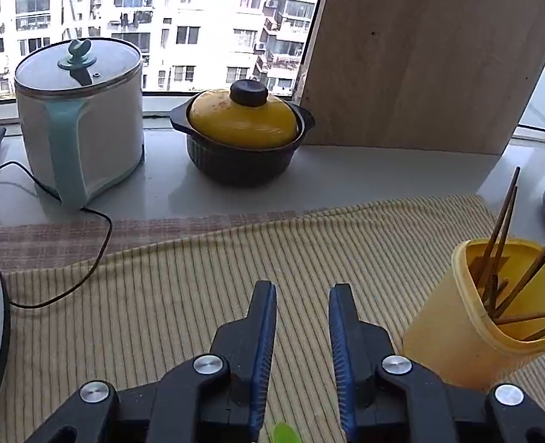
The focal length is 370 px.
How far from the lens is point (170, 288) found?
36.6 centimetres

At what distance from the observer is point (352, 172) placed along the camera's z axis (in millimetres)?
578

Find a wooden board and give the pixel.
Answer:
(431,49)

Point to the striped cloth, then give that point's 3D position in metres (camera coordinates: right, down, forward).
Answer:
(154,302), at (-0.118, 0.081, 0.352)

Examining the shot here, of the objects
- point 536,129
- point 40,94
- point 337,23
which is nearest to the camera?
point 40,94

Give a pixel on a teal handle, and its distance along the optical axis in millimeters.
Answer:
(66, 156), 335 millimeters

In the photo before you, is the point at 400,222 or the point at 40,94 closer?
the point at 40,94

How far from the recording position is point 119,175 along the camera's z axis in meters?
0.444

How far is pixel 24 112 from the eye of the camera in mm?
340

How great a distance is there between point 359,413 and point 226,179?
437 millimetres

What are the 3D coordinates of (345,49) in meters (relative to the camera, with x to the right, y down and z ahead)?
(0.107, -0.254, 0.502)

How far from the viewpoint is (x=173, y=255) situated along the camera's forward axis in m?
0.394

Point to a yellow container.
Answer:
(491,320)

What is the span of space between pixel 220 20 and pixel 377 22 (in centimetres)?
24.5

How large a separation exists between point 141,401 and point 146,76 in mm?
590

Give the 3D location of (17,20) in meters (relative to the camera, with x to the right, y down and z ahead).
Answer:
(-0.406, -0.301, 0.413)

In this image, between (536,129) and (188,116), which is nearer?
(188,116)

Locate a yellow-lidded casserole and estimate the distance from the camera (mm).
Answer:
(247, 133), 444 mm

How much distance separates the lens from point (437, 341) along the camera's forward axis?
294 millimetres

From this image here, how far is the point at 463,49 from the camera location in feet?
1.775

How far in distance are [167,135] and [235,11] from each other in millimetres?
225

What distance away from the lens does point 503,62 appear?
22.73 inches
